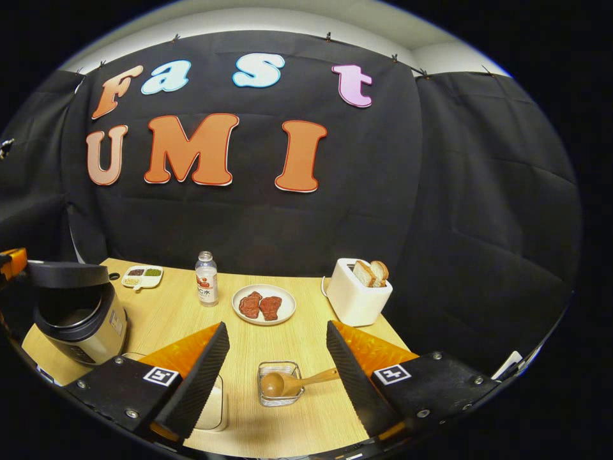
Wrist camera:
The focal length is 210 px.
Depth reading at pixel <312, 190>, in centimetres? Number only.
Answer: 74.6
Nearer to camera: the table located at <249, 332>, or the wooden spoon located at <290, 381>?
Answer: wooden spoon
What is the distance between the camera and pixel <352, 144>, in centimetres? Number only.
Answer: 71.9
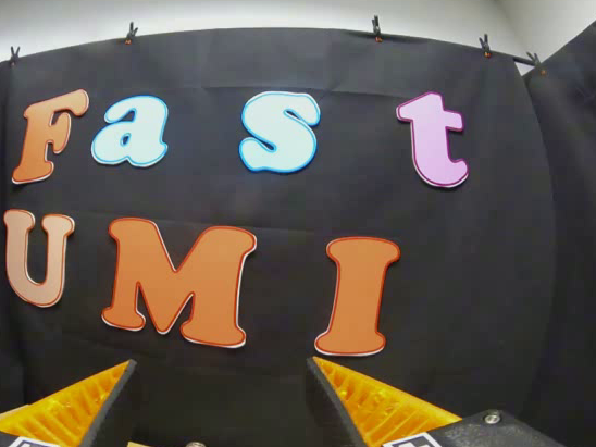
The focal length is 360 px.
Depth reading at pixel <240, 4>, in centimetres? Number only.
Answer: 117.7
What is the distance between the camera and pixel <186, 324>, in centimetres? Number only.
Answer: 73.2
